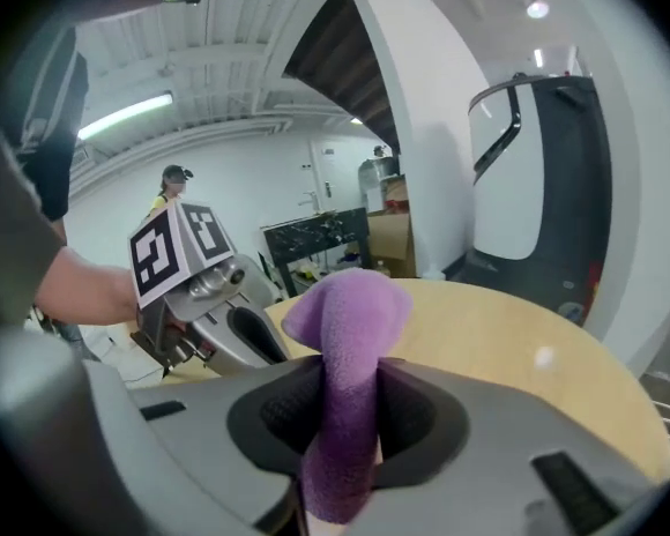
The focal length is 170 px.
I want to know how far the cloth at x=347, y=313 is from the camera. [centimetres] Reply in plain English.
Relative to the camera, the cloth at x=347, y=313 sits at a depth of 9.4 cm.

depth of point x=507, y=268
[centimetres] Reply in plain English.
The camera sees point x=507, y=268 at a depth of 54.8 cm.

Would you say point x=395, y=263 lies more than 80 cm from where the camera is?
yep

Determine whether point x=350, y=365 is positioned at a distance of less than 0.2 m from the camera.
yep

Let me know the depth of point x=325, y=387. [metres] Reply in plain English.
The depth of point x=325, y=387 is 0.085 m.

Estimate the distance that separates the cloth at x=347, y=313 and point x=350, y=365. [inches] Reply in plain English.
The direct distance between the cloth at x=347, y=313 and point x=350, y=365 works out to 1.1 in.

